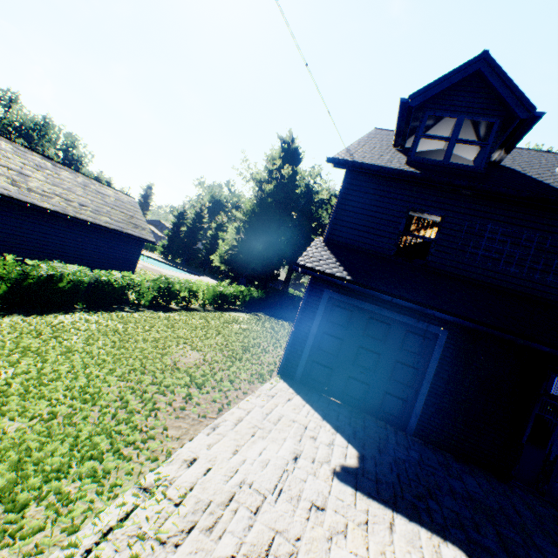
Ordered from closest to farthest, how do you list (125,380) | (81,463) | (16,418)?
1. (81,463)
2. (16,418)
3. (125,380)

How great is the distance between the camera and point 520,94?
7203 mm

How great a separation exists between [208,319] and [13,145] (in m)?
11.6

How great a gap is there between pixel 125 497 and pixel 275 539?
5.90 feet

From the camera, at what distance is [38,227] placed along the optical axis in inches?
474

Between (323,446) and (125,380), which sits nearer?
(323,446)

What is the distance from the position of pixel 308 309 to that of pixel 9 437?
6836mm

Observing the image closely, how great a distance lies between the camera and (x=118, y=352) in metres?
7.45

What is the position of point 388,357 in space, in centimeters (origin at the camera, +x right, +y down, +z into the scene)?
(311, 222, 794)

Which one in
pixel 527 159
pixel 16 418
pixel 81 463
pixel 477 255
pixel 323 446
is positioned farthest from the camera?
pixel 527 159

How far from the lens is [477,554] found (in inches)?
159

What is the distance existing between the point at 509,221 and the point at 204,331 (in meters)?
10.7

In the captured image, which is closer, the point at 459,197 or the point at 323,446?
the point at 323,446

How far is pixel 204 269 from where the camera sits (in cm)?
5484

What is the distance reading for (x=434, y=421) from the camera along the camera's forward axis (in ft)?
24.3

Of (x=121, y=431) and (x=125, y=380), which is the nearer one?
(x=121, y=431)

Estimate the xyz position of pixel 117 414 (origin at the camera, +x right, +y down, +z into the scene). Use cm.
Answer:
(-272, 228, 470)

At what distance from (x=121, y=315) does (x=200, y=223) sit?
48.3 metres

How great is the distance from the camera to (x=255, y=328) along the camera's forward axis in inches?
600

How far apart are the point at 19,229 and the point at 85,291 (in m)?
3.89

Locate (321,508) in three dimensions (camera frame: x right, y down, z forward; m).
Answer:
(0.59, 3.22, 3.91)

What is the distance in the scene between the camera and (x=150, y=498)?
3277mm

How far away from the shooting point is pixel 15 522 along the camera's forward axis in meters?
2.70
